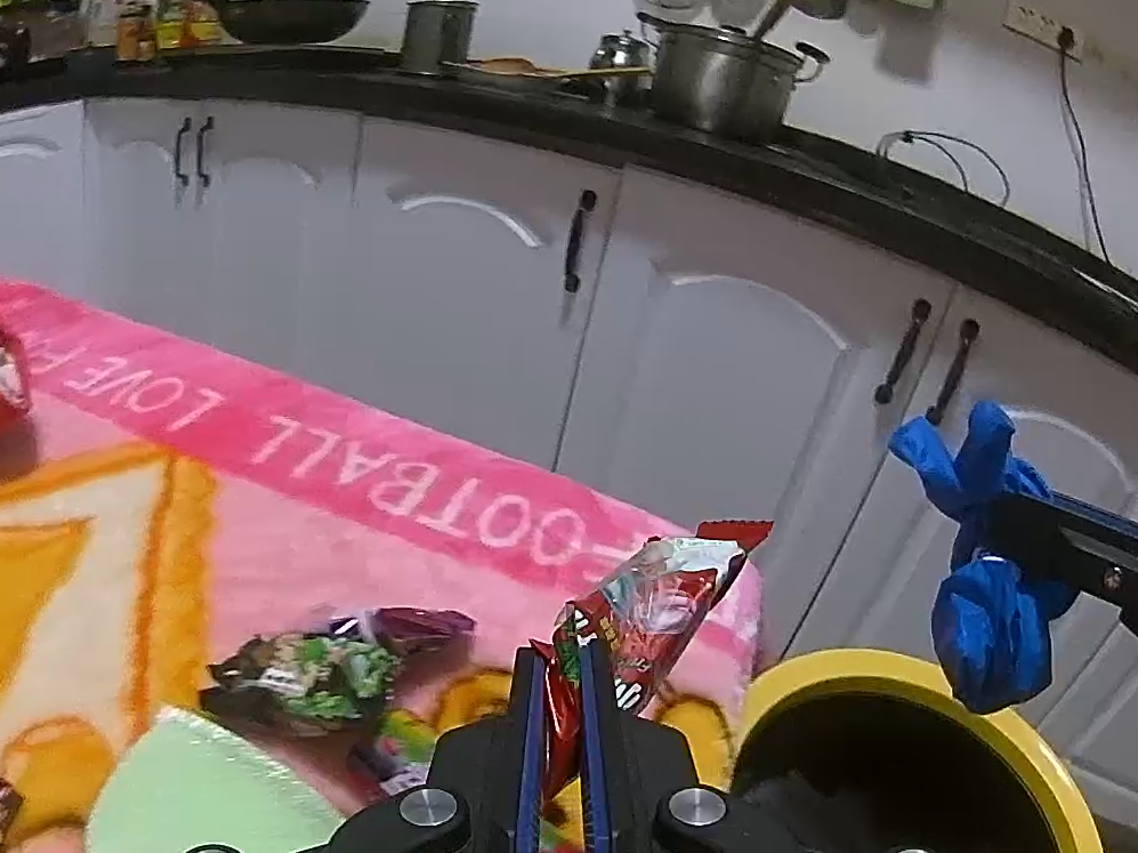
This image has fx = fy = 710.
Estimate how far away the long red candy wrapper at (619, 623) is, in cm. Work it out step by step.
Real size ≈ 2.4 cm
Edges: (589, 593), (669, 673)
Apparent size = √((669 − 589)² + (673 − 593)²) = 113 px
Depth = focal length × real size ÷ apparent size = 710 × 2.4 ÷ 113 = 15.1 cm
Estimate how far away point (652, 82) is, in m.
0.946
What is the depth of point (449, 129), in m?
0.797
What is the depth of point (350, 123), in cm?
85.3
